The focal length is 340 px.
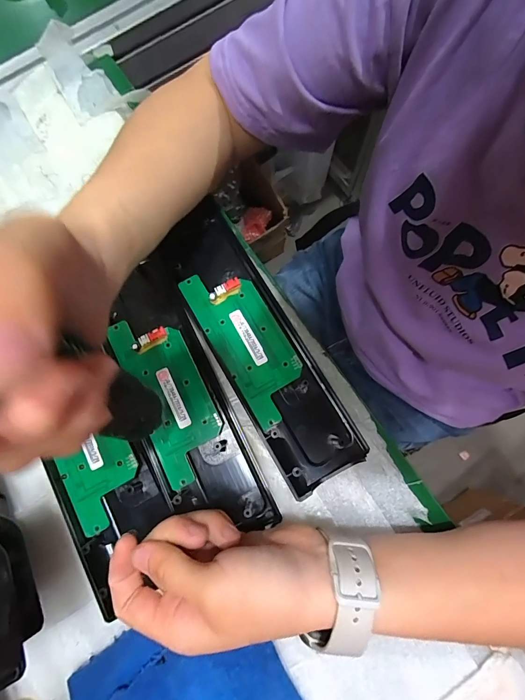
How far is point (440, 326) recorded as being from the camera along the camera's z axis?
0.30 metres

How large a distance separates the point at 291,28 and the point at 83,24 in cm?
28.3

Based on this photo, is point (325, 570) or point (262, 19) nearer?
point (325, 570)

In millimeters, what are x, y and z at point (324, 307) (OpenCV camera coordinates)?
(81, -56, 451)

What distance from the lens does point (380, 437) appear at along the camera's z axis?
0.27m

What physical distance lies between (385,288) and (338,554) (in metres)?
0.23

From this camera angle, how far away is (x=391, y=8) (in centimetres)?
18.7

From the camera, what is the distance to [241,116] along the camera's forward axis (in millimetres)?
262

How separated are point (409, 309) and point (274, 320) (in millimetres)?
129

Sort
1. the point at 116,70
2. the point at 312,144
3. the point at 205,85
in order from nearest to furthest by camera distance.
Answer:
the point at 205,85 → the point at 312,144 → the point at 116,70

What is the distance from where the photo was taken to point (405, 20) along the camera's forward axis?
0.620 ft

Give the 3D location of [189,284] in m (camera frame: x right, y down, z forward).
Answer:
(-0.061, -0.055, 0.286)

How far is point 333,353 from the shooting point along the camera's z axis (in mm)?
444

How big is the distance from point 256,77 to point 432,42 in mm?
111

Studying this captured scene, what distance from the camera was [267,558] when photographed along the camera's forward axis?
0.576 feet

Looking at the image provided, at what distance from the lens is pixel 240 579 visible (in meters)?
0.17

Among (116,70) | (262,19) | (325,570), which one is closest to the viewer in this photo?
(325,570)

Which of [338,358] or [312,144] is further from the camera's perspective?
[338,358]

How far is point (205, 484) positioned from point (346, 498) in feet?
0.35

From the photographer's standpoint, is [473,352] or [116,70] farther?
[116,70]

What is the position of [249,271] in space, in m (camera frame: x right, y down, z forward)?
(-0.012, -0.068, 0.298)

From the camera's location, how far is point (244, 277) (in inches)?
11.45

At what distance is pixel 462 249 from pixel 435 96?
0.322 feet
